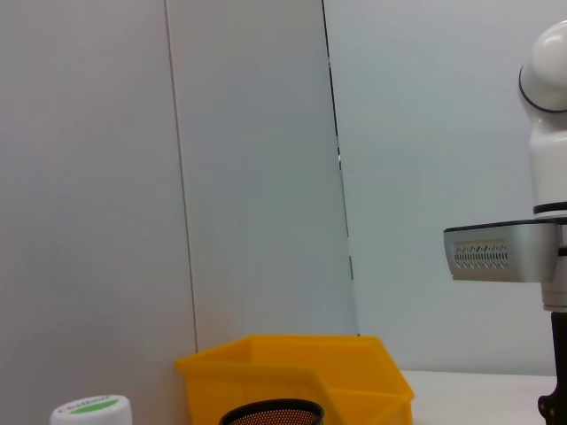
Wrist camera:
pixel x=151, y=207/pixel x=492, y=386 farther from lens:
pixel x=492, y=386
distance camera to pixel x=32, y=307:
48.8 cm
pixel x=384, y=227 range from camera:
95.1 cm
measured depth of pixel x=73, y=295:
52.3 cm
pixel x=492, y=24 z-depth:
87.7 cm
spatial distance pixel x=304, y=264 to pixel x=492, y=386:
32.1 cm
